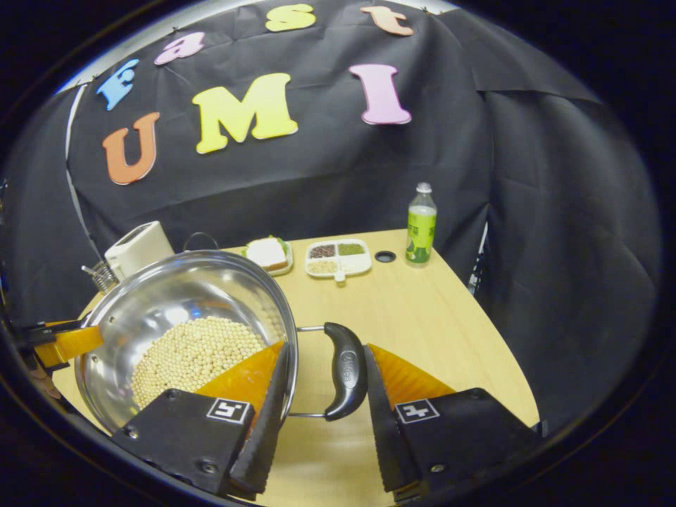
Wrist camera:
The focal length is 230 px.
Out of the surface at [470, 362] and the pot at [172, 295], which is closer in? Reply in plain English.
That would be the pot at [172, 295].
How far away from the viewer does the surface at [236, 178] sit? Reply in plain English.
I'd say 28.0 inches.
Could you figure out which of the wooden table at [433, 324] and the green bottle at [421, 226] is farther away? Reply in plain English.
The green bottle lies farther out.
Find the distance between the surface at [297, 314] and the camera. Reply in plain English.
I'd say 16.7 inches.
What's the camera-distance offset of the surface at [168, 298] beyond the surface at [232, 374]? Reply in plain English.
Roughly 5.1 inches.
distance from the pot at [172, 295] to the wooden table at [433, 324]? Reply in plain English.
That's roughly 16.2 inches.
